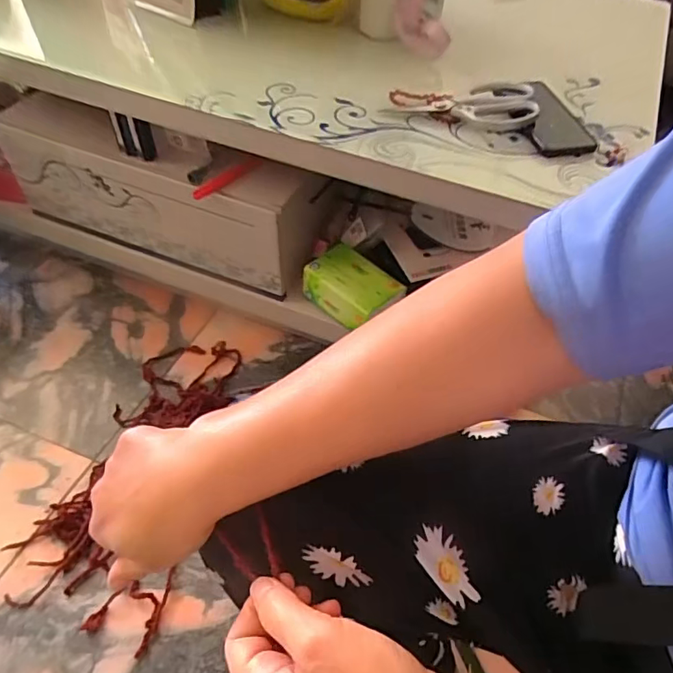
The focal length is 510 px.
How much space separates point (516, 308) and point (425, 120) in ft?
1.75

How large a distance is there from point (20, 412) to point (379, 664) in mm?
906

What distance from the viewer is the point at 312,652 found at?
0.21 meters

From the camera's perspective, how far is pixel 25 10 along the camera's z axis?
105.9 cm

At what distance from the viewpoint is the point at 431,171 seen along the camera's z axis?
642 millimetres

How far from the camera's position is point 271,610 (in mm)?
237

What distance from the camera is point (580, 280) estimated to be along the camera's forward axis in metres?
0.24

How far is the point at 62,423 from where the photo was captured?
888 mm

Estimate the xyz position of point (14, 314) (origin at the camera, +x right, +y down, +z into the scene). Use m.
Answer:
(-0.653, -0.037, 1.075)

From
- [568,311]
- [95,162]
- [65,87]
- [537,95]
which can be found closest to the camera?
[568,311]

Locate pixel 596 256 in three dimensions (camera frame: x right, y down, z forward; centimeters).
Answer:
(12.0, -3.5, 23.5)

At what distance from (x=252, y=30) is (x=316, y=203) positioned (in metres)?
0.30

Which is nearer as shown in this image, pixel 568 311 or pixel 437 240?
pixel 568 311

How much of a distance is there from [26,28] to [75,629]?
1.10 metres

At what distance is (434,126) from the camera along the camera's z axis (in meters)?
0.72

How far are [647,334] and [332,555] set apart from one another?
0.21m

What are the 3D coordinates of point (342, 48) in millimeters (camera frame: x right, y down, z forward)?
(13, -483, 939)

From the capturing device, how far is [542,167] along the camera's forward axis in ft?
2.21

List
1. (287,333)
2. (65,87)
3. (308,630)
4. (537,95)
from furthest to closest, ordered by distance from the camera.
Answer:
(287,333)
(65,87)
(537,95)
(308,630)

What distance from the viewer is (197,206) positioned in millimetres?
861

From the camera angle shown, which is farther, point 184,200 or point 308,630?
point 184,200

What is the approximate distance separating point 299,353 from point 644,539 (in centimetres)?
76.3

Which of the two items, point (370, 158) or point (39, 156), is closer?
point (370, 158)
